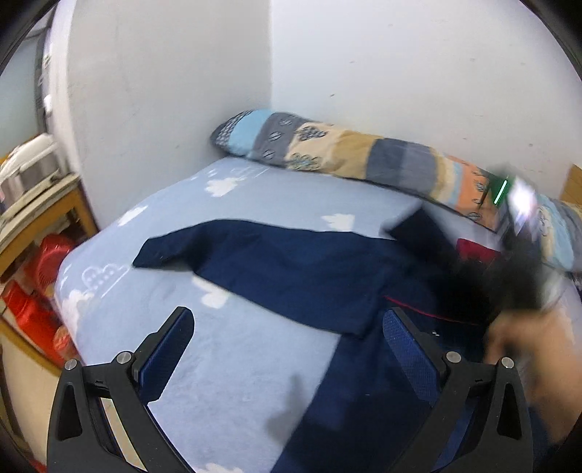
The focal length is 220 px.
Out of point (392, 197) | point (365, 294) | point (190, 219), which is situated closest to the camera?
point (365, 294)

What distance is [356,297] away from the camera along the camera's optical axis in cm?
31.5

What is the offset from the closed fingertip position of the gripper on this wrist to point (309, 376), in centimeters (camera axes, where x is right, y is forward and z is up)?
(2.4, 9.9, -12.0)

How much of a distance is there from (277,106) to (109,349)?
4.350 ft

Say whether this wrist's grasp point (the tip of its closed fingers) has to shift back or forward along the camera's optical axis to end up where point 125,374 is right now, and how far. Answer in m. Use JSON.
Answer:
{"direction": "back", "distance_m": 0.079}

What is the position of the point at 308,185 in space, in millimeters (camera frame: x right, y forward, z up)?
(58, 642, 174)

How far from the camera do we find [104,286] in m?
0.32

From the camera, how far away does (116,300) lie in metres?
0.30

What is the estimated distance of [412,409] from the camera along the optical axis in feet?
0.58

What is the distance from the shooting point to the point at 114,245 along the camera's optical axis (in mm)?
408

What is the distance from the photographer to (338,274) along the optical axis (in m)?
0.36

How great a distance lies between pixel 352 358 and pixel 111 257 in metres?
0.50

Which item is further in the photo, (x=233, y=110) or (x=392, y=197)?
(x=233, y=110)

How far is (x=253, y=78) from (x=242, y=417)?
4.126ft

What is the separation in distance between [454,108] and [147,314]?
1.37 m

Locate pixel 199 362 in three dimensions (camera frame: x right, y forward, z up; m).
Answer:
(-0.113, 0.240, -0.150)

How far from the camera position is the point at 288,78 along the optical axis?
995 mm

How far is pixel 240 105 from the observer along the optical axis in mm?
899

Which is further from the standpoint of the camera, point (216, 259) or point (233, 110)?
point (233, 110)

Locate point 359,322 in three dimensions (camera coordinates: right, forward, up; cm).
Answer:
(9.5, 27.6, -10.4)

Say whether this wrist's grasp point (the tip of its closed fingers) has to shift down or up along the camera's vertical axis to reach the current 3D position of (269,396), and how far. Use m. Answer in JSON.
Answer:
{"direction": "down", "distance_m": 0.137}

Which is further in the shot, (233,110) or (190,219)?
(233,110)

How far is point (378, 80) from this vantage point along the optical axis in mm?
822

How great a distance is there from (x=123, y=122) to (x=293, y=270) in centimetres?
64.8

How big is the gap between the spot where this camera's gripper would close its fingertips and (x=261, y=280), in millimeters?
221

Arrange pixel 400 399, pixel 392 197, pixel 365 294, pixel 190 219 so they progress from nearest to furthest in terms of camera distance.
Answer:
pixel 400 399, pixel 365 294, pixel 190 219, pixel 392 197

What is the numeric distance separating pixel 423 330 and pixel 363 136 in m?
0.65
